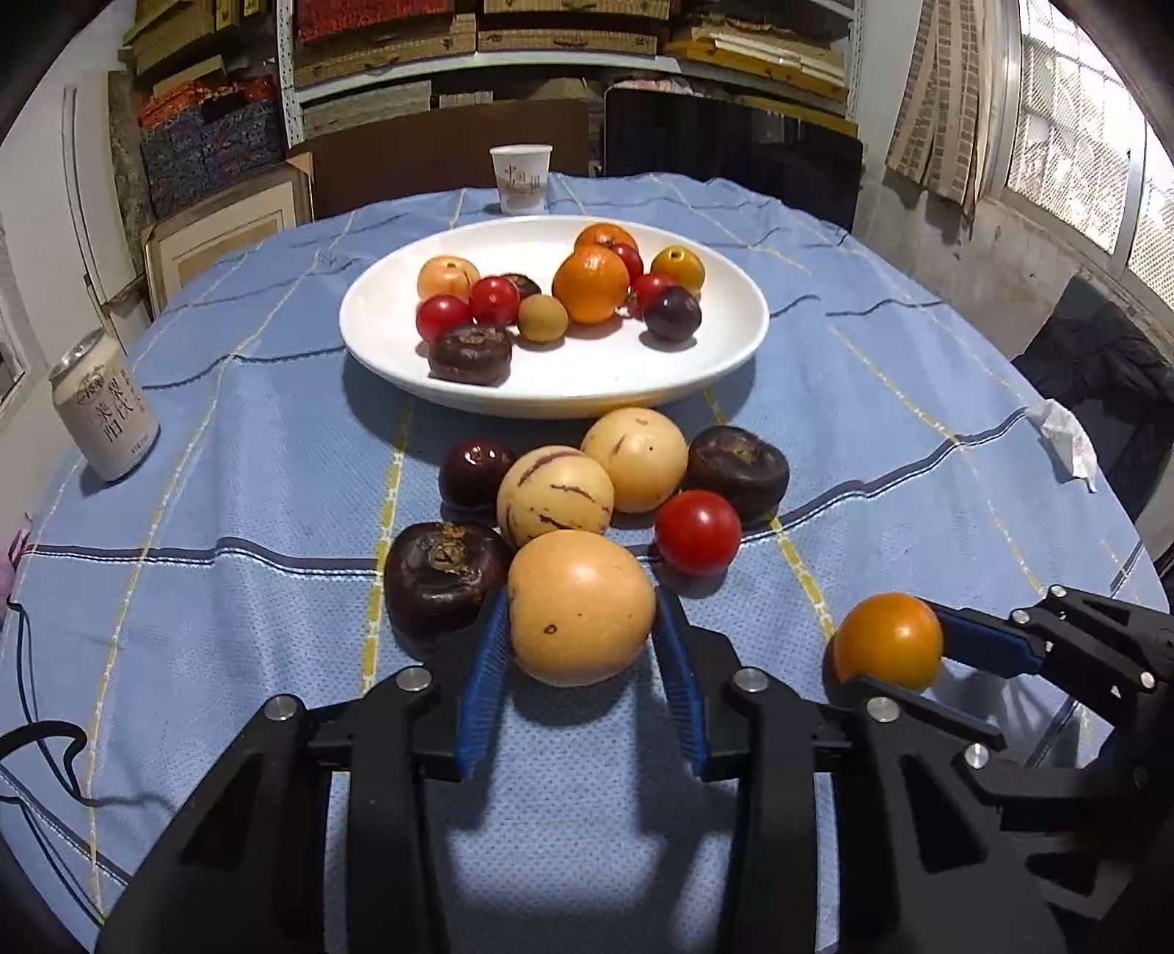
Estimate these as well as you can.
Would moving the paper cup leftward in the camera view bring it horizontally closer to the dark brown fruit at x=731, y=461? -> no
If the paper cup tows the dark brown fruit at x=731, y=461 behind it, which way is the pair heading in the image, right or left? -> left
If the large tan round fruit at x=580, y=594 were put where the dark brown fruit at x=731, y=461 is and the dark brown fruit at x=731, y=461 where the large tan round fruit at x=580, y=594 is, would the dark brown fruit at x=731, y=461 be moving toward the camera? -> yes
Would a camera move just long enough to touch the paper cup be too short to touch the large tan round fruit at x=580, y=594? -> no
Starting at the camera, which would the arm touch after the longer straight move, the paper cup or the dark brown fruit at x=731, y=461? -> the paper cup
